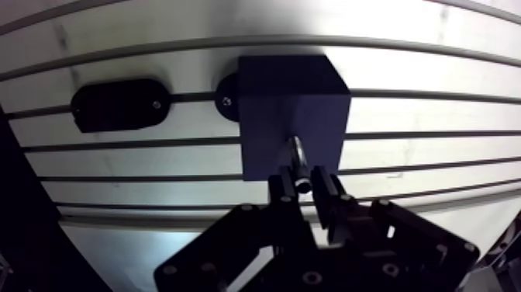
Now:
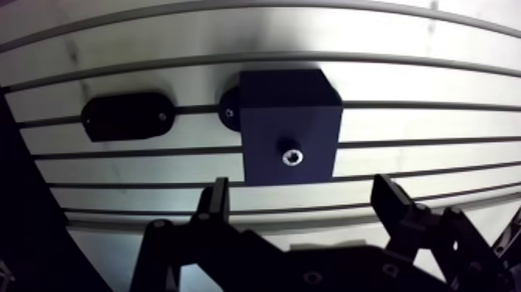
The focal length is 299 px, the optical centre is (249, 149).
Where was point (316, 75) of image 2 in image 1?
[321, 61]
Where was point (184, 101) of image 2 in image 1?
[180, 88]
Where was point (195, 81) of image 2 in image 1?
[191, 66]
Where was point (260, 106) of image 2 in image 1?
[261, 93]
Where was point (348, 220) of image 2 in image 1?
hidden
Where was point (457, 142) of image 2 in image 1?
[466, 135]
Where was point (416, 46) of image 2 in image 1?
[427, 33]
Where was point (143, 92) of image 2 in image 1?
[136, 79]
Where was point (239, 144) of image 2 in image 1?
[238, 134]
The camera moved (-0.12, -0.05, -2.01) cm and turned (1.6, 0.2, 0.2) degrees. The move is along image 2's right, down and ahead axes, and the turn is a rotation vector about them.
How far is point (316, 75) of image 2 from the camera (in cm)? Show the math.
Match in image 1: (321, 61)
Lens distortion: small
Corrected for the turn = (321, 61) rotated by (-1.6, -0.2, -0.2) degrees = (319, 70)
Parallax in y = 70 - 75 = -5 px, too small to triangulate
Estimated depth ≈ 24.8 cm
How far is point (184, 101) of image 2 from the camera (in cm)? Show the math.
Match in image 1: (180, 88)
Lens distortion: small
Corrected for the turn = (180, 88) rotated by (-1.6, -0.2, -0.2) degrees = (179, 97)
Parallax in x = 179 - 184 = -5 px, too small to triangulate
Estimated depth ≈ 28.0 cm
